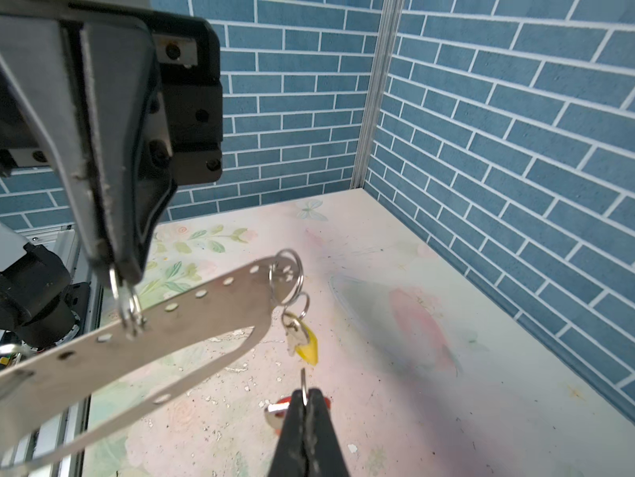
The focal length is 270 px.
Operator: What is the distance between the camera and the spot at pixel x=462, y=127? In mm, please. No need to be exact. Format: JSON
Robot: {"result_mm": 592}
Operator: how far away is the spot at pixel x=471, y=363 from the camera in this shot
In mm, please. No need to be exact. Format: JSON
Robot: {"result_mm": 456}
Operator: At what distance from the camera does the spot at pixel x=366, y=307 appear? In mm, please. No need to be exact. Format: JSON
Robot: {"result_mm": 518}
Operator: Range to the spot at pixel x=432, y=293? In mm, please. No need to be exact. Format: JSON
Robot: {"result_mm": 568}
